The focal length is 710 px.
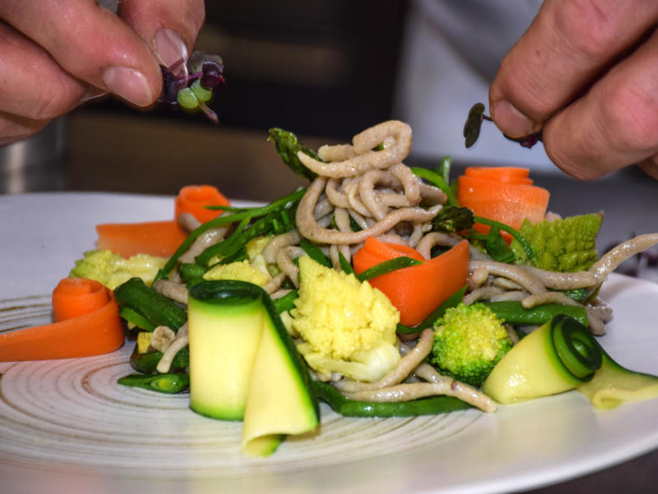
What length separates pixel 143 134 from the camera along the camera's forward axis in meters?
8.49

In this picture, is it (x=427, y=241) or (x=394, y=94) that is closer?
(x=427, y=241)

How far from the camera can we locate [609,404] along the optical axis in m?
1.69

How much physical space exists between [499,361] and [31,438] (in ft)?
3.80

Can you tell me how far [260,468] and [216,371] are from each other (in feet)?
1.10

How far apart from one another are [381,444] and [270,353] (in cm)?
31

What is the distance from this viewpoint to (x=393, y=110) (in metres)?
7.06

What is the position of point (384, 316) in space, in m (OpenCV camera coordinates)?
(0.14, 0.18, 1.81)

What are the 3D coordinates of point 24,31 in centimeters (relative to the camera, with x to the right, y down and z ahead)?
(-70, -50, 163)

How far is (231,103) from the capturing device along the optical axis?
23.7ft

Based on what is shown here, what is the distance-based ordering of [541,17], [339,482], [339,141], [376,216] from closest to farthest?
[339,482] → [541,17] → [376,216] → [339,141]

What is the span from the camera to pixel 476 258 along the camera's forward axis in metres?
2.29

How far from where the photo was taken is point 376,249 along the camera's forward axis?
6.57 ft

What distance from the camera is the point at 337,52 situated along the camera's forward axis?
6762mm

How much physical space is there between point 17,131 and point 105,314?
24.0 inches

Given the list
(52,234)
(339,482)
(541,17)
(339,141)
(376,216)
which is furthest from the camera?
(339,141)

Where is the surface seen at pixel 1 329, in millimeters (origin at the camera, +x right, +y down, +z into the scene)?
(-1023, 256, 2210)

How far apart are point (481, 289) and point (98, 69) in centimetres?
128

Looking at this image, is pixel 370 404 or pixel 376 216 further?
pixel 376 216

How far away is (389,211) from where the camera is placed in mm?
2209

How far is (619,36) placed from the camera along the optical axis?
1448mm

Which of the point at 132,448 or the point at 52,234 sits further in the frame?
the point at 52,234

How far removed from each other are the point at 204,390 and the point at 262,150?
20.0 ft
